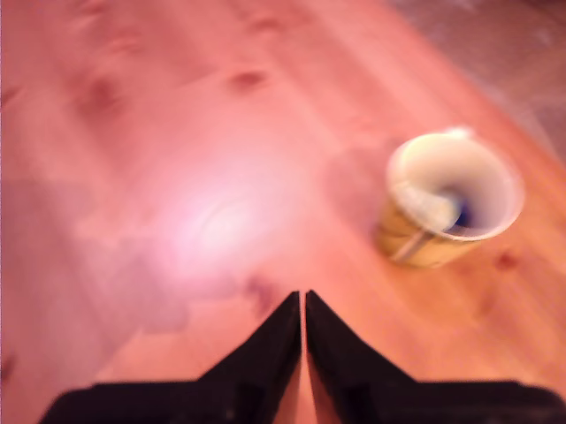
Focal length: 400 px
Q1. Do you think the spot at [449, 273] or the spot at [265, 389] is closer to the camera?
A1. That's the spot at [265, 389].

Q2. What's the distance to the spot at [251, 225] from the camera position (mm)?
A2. Maybe 328 mm.

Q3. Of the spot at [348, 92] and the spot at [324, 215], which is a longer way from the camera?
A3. The spot at [348, 92] is further away.

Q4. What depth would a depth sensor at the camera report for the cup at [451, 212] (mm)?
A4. Somewhere near 301 mm.

